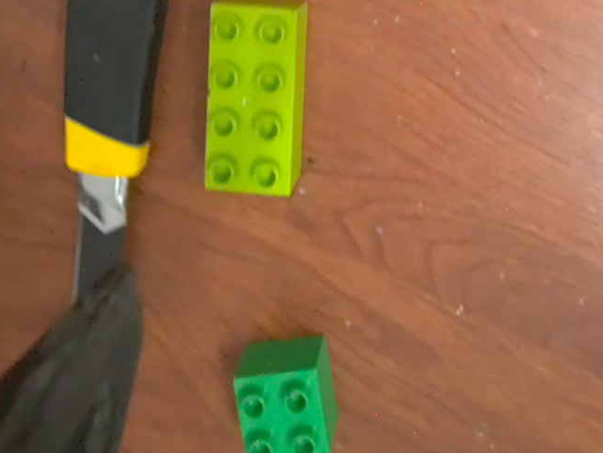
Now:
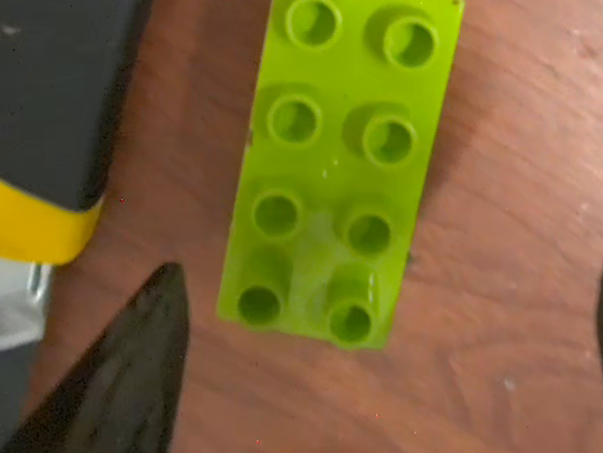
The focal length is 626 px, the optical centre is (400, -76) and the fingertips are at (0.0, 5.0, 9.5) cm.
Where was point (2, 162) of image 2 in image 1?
[98, 124]
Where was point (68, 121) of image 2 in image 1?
[127, 98]
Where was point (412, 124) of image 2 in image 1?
[281, 72]
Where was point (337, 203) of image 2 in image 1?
[252, 117]
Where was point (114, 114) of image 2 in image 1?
[149, 94]
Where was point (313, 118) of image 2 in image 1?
[233, 76]
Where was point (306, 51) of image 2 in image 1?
[225, 43]
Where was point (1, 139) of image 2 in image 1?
[97, 112]
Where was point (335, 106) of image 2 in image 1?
[244, 68]
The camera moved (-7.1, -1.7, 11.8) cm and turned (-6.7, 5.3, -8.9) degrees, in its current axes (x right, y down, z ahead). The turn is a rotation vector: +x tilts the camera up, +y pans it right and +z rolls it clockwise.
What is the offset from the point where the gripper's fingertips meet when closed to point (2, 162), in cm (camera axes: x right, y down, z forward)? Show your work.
Match in image 1: (98, 124)
Lens distortion: small
With the camera's turn undone = (98, 124) rotated by (6.7, -5.3, 8.9) degrees = (9, 0)
Parallax in y = 0 - 162 = -162 px
Pixels from centre = 0 - (-76) = 76 px
Depth = (focal length · move down - pixels from centre · move ahead) / parallax = (626 · (-1.7) - 76 · 11.8) / (-162) = (-1064.2 - 896.8) / (-162) = -1961 / (-162) = 12.1 cm
Right of the camera ≈ -7.7 cm
Down from the camera ≈ 4.3 cm
From the fingertips = (right, down, depth) - fingertips = (-7.7, 4.3, 12.1) - (0.0, 5.0, 9.5) = (-7.7, -0.7, 2.6) cm
Would closing now pinch that exact spot? no
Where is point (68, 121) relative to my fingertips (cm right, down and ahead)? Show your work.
Match in image 1: (127, 98)
Lens distortion: small
With the camera's turn undone = (127, 98) rotated by (6.7, -5.3, 8.9) degrees = (43, -22)
Parallax in y = -22 - 121 = -143 px
Pixels from centre = -22 - (-76) = 54 px
Depth = (focal length · move down - pixels from centre · move ahead) / parallax = (626 · (-1.7) - 54 · 11.8) / (-143) = (-1064.2 - 637.2) / (-143) = -1701.4 / (-143) = 11.9 cm
Right of the camera ≈ -6.3 cm
Down from the camera ≈ 3.5 cm
From the fingertips = (right, down, depth) - fingertips = (-6.3, 3.5, 11.9) - (0.0, 5.0, 9.5) = (-6.3, -1.5, 2.4) cm
Would closing now pinch that exact spot? no
